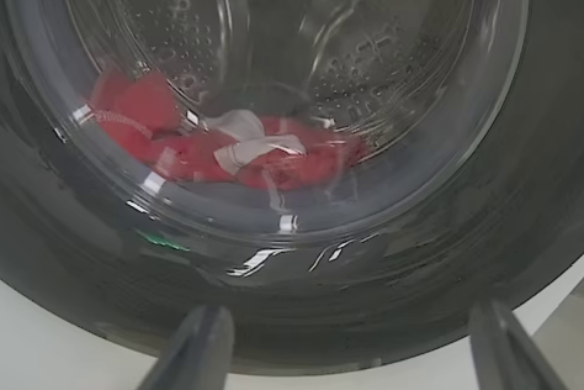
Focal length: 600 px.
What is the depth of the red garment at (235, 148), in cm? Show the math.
Real span ≈ 18.4 cm
Endpoints: (91, 102), (329, 179)
Apparent span = √((329 - 91)² + (179 - 102)²) = 250 px
Distance = focal length · real span / apparent span = 600 · 18.4 / 250 = 44.2 cm
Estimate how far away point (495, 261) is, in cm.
40.7
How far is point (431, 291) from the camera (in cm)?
42.2
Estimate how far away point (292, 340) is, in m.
0.436
